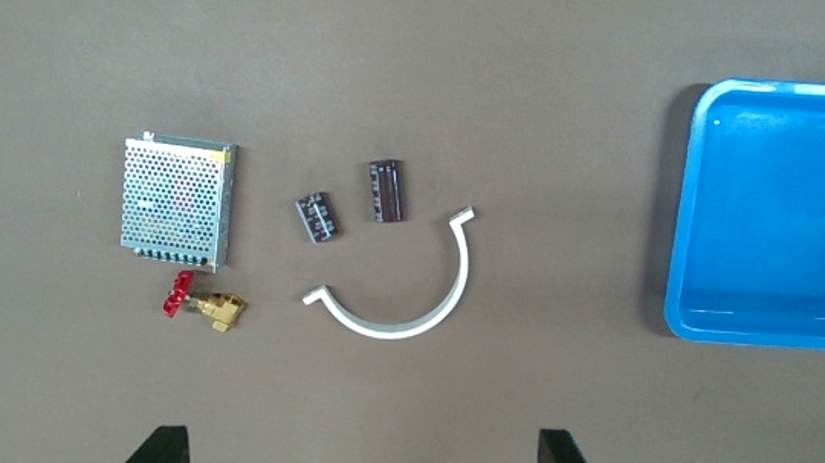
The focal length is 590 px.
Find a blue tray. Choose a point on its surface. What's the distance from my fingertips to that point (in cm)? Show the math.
Where the fingertips would meet: pixel (363, 461), depth ≈ 16.4 cm
Blue tray: pixel (778, 260), depth ≈ 62.0 cm
Ahead = object depth − fingertip depth = 62.0 − 16.4 = 45.6 cm
Right of the fingertips ≈ 40.9 cm
Down from the fingertips ≈ -3.8 cm
Distance = √(ahead² + right² + down²) = √(45.6² + 40.9² + (-3.8)²) = 61.4 cm
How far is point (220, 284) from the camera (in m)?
0.641
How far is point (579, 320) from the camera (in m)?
0.638
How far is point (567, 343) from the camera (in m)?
0.643
